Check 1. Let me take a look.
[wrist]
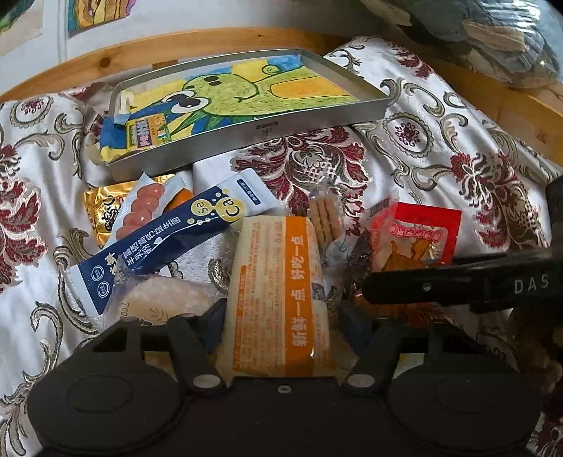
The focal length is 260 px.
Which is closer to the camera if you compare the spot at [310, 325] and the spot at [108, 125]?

the spot at [310, 325]

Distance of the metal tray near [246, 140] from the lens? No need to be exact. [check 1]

approximately 26 centimeters

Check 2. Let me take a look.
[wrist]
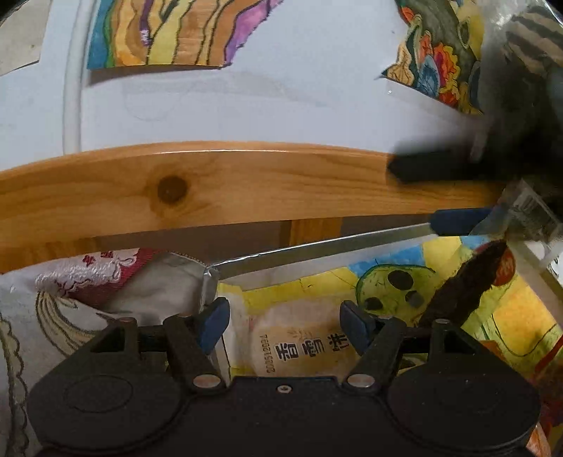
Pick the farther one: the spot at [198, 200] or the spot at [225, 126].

the spot at [225, 126]

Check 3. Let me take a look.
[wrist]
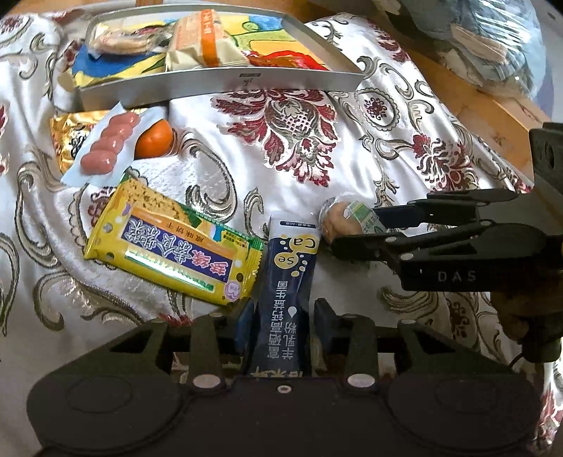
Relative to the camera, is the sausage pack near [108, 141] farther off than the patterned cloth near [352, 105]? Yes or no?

no

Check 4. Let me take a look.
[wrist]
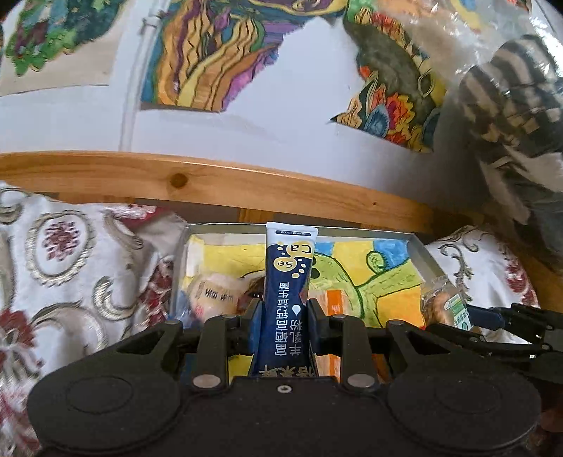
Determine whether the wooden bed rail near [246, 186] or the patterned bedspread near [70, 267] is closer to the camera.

the patterned bedspread

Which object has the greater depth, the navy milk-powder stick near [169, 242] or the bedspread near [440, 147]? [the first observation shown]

the bedspread

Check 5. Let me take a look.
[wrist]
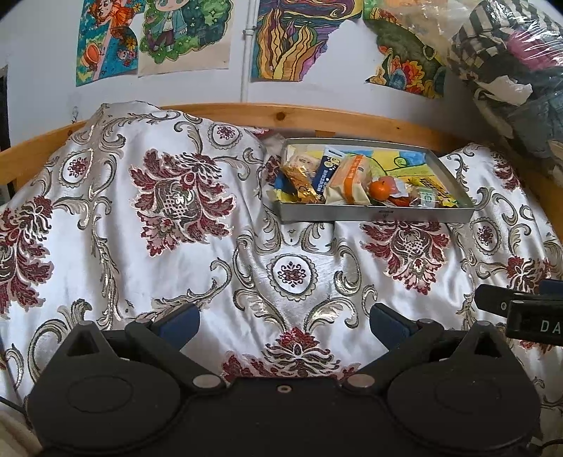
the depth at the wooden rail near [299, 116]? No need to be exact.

approximately 55 centimeters

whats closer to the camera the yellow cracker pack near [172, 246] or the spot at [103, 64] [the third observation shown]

the yellow cracker pack near [172, 246]

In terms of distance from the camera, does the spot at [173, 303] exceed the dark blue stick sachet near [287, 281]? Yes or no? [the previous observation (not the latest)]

yes

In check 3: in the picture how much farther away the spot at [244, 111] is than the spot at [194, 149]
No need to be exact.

approximately 4 centimeters

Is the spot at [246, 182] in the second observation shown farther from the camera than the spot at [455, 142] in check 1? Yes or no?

no

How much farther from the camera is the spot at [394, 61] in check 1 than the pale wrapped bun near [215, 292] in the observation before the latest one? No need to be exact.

10 centimeters

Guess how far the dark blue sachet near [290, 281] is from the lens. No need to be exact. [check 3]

approximately 15 centimeters

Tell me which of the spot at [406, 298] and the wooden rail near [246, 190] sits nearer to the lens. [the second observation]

the wooden rail near [246, 190]

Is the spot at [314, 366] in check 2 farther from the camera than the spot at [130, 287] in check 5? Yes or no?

no

